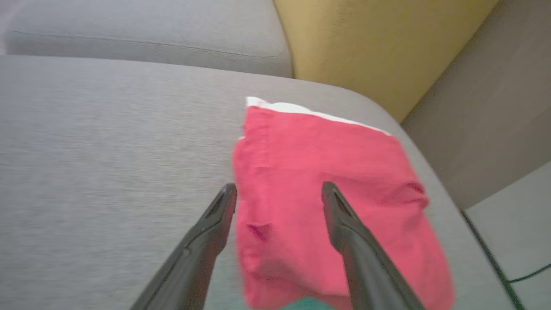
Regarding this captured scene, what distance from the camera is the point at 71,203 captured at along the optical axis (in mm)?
140

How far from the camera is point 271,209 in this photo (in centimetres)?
13.4

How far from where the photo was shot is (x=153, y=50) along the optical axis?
39.5 centimetres

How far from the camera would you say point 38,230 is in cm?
12.6

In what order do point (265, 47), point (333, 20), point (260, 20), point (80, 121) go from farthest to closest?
point (260, 20)
point (265, 47)
point (333, 20)
point (80, 121)

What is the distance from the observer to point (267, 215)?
131 millimetres

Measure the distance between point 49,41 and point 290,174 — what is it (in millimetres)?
510

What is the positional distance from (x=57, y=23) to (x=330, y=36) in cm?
49.2

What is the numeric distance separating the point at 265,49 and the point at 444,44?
0.358 meters

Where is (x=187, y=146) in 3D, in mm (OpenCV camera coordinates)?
(-80, -23, 194)

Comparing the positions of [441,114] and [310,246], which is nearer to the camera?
[310,246]

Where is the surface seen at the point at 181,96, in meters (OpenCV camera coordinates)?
(-0.107, -0.086, 0.239)

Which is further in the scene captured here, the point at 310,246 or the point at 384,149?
the point at 384,149

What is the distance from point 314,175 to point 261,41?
1.431 ft

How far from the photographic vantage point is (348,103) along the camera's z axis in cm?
33.6

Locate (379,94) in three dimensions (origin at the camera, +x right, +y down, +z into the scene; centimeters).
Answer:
(23.3, -17.5, 47.2)

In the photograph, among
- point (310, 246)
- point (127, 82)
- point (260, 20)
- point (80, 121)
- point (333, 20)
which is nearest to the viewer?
point (310, 246)

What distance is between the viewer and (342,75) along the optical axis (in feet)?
1.412

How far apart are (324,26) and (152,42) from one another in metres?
0.321

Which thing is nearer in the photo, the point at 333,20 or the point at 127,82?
the point at 127,82

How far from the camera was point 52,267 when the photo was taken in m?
0.117

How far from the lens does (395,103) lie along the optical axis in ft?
1.656

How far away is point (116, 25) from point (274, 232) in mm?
495
